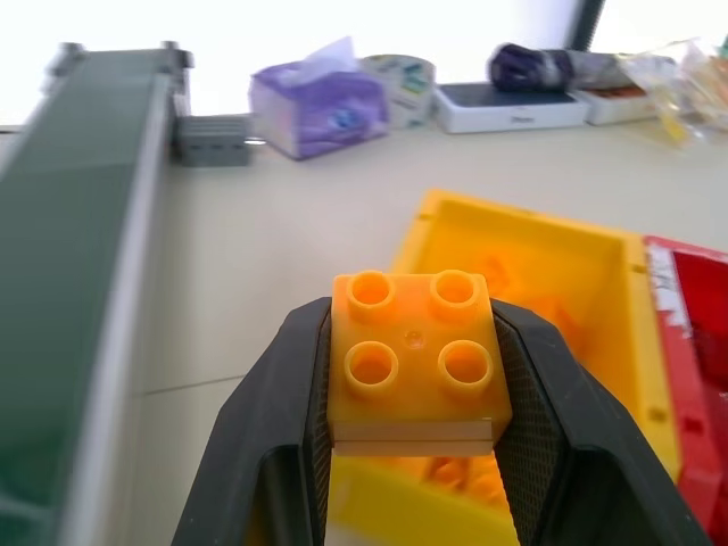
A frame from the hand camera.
Quick one: depth of the block at column 414, row 363? Report lengths in metres. No need to be exact. 0.08
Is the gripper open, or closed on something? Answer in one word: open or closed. Closed
What is the direct line distance between point column 125, row 248 and the block at column 414, row 363? Report lengths in metres. No need to be exact. 0.20
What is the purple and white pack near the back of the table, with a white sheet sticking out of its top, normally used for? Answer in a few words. Holding and dispensing tissues
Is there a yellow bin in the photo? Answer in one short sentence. Yes, there is a yellow bin on the table.
